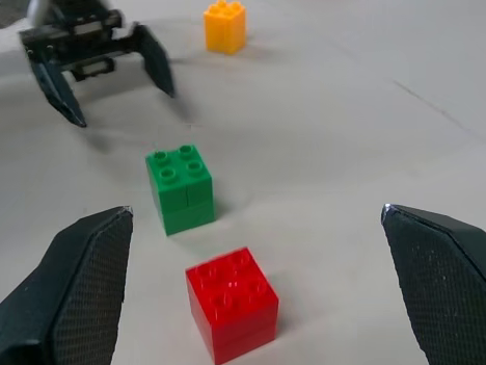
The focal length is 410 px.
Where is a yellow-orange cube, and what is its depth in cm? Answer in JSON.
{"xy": [222, 18], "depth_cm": 38.0}
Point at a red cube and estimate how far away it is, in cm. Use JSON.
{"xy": [235, 304], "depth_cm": 16.4}
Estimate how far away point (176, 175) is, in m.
0.218
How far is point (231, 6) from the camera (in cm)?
39.1
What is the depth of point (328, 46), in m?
0.417
